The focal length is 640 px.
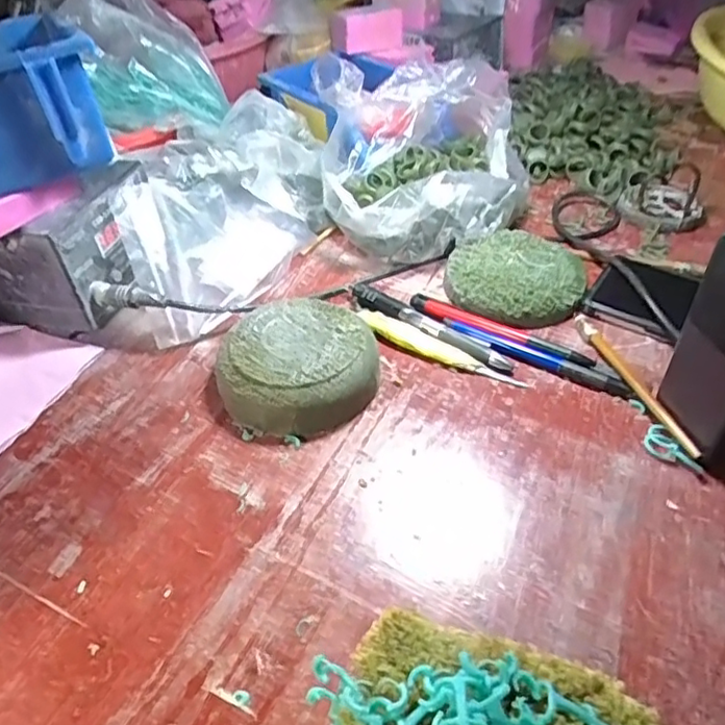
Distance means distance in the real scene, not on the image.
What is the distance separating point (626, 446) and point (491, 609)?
14.2cm

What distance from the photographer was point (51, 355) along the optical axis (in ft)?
1.518

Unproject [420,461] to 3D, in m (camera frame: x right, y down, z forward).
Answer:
(0.035, 0.060, 0.385)

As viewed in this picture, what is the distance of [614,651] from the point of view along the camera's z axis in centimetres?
30.0

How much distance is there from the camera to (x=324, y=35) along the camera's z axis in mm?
748

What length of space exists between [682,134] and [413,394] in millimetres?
521

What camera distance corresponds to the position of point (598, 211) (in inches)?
23.39

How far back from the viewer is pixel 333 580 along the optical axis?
1.085ft

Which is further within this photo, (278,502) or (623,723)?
(278,502)

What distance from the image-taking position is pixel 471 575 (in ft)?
1.088

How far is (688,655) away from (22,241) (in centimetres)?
45.4

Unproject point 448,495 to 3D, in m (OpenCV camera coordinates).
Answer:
(0.049, 0.076, 0.369)

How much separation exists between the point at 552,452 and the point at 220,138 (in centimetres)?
41.8

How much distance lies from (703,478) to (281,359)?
0.260 meters

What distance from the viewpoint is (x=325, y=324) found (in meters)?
0.429

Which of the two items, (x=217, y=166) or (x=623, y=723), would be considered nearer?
(x=623, y=723)

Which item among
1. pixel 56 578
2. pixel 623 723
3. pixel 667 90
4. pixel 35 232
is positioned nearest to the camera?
pixel 623 723

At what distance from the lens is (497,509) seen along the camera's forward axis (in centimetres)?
35.9

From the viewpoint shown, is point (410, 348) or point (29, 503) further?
point (410, 348)

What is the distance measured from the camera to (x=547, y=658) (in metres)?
0.261

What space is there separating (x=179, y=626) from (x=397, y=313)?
0.260 m

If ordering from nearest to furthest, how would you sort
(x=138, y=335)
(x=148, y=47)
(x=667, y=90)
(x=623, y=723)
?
1. (x=623, y=723)
2. (x=138, y=335)
3. (x=148, y=47)
4. (x=667, y=90)

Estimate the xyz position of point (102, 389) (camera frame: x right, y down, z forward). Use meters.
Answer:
(-0.179, 0.018, 0.441)
